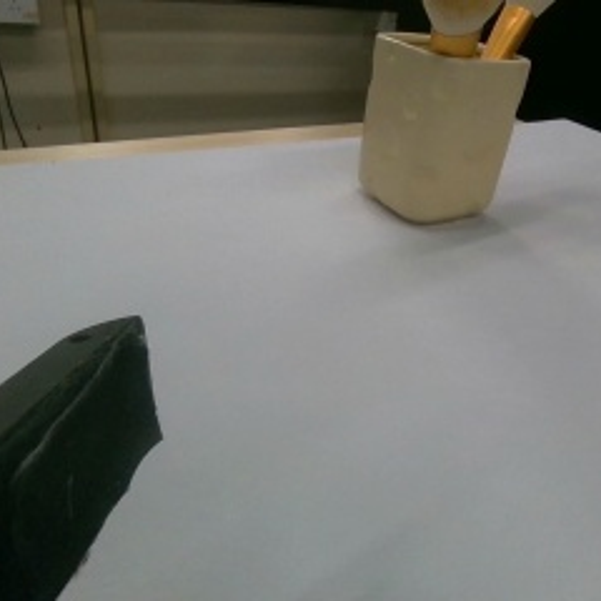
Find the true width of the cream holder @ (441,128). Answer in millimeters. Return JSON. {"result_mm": 100}
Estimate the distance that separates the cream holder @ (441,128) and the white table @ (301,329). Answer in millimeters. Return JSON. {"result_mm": 159}
